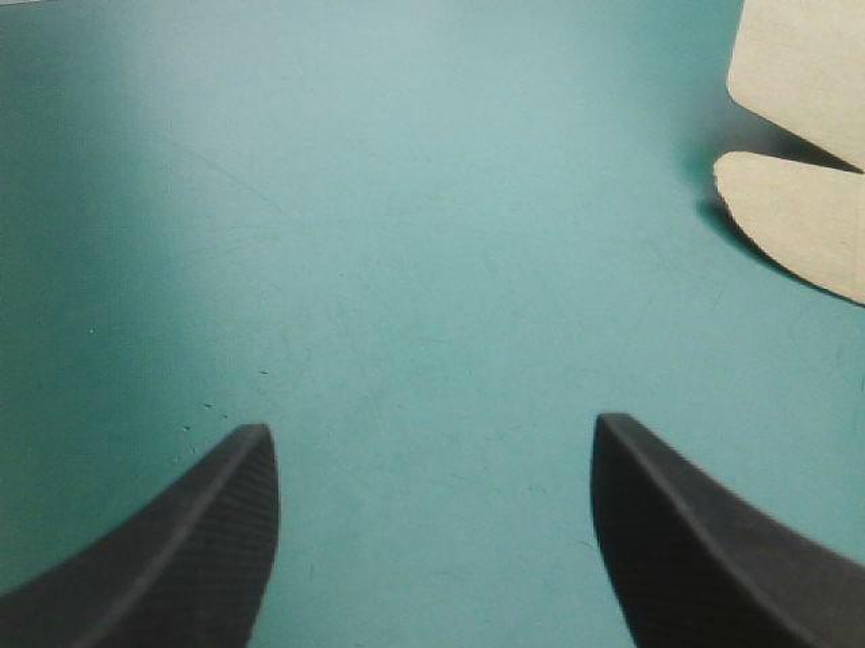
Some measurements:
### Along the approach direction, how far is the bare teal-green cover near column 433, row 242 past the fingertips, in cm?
27.3

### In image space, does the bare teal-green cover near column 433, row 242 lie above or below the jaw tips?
above

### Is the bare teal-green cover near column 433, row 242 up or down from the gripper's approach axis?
down

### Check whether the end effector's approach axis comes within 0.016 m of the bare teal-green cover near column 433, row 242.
no

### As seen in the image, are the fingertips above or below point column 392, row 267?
below

